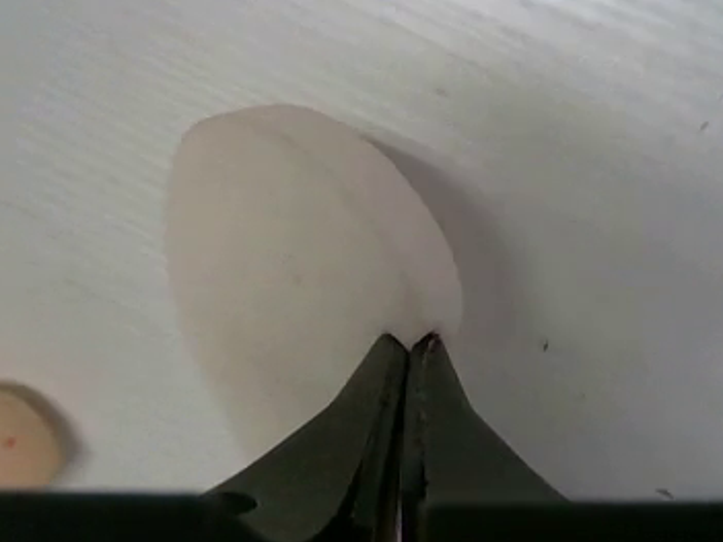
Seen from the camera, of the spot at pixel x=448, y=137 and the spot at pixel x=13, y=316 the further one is the spot at pixel x=13, y=316.
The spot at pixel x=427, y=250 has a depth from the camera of 7.6 inches.
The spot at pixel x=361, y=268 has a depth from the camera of 7.4 inches.
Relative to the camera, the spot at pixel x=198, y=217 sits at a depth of 7.7 inches.
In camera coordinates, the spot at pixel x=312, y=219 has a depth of 7.3 inches.
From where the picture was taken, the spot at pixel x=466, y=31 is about 7.1 inches away.
